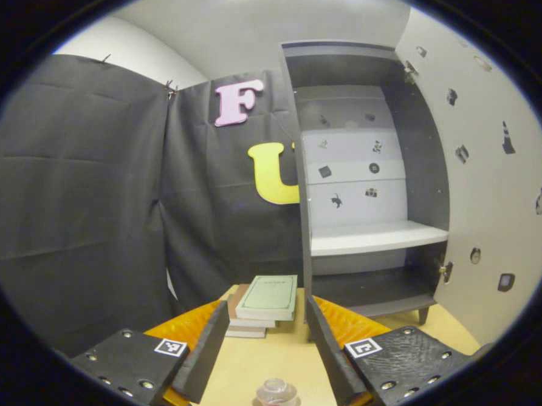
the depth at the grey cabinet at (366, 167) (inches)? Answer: 24.3 in.
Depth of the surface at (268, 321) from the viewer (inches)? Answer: 18.6 in.
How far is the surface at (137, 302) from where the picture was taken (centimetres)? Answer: 63.2 cm.
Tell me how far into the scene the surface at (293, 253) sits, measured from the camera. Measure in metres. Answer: 0.821 m.
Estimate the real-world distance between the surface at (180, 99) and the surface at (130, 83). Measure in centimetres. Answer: 37.1 cm.
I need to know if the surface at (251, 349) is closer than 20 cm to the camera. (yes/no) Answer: No.
